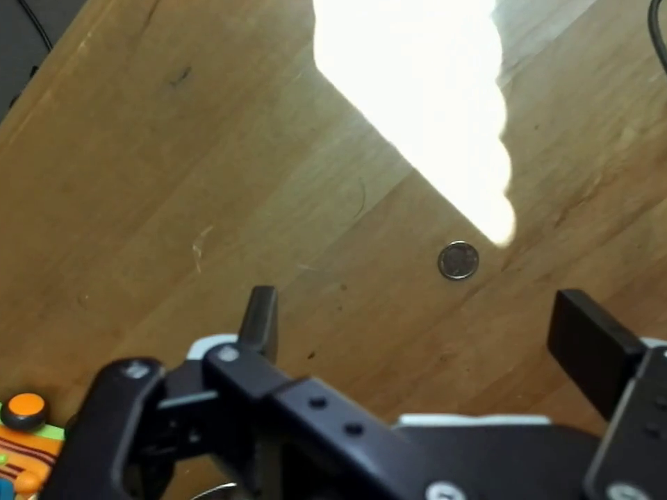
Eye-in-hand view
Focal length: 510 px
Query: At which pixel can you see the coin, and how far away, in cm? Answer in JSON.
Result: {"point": [457, 261], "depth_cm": 31.2}
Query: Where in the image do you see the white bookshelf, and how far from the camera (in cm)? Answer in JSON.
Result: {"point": null, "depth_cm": null}
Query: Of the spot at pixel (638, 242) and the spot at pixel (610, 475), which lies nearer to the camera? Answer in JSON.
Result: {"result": "spot at pixel (610, 475)"}
